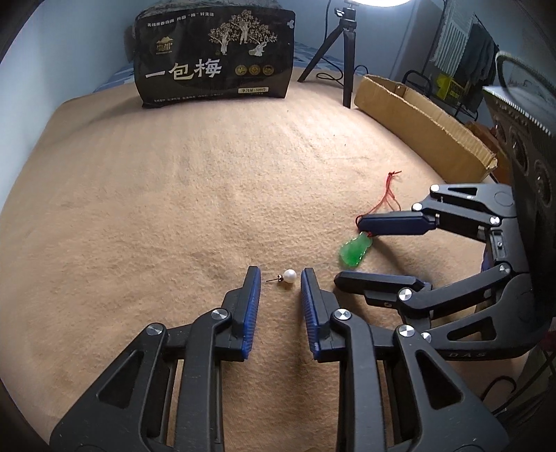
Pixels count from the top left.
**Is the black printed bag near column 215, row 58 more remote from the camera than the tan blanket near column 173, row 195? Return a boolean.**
True

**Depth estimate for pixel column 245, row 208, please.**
Estimated at 15.8 cm.

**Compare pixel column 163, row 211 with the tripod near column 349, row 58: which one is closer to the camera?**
It's pixel column 163, row 211.

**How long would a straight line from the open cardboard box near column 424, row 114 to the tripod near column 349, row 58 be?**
Approximately 18.0 cm.

